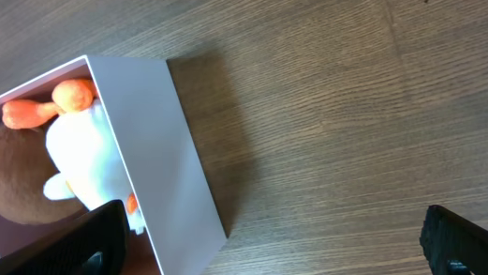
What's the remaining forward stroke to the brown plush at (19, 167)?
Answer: 14.2 centimeters
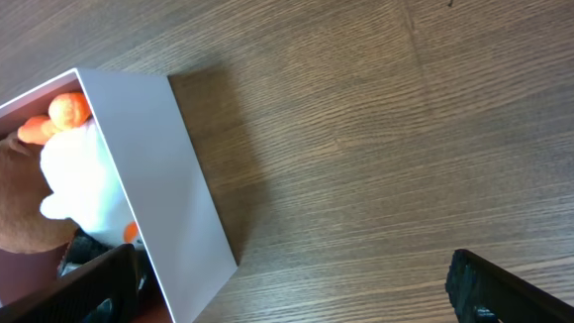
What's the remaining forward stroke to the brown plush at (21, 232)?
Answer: 13.2 centimeters
